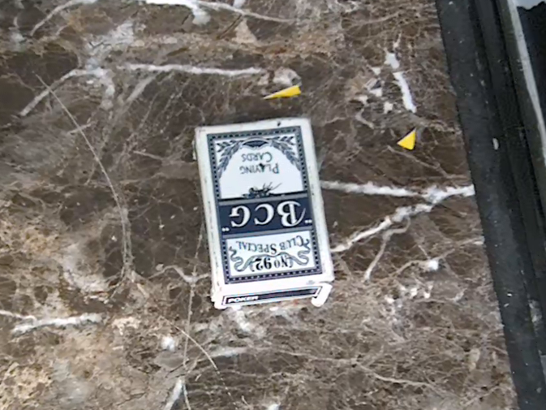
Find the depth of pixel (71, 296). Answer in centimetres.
28.5 centimetres, roughly.
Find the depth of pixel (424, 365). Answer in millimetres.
320 millimetres.
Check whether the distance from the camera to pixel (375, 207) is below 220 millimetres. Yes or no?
No
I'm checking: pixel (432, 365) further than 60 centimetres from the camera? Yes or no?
No
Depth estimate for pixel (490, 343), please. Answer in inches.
Around 13.2 inches.
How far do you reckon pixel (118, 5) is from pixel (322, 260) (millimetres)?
Roughly 192 millimetres in a straight line.
